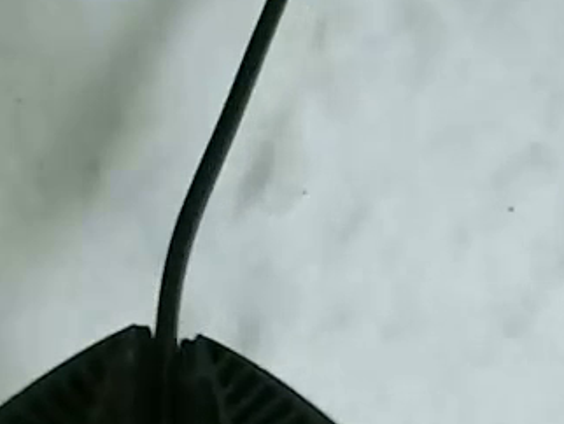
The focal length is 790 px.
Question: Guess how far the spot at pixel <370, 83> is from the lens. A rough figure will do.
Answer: It's 17cm away.

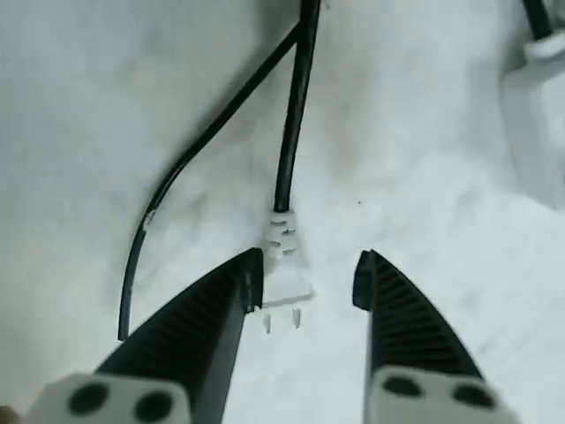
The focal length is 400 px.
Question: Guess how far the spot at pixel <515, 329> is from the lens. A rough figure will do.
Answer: It's 18cm away.

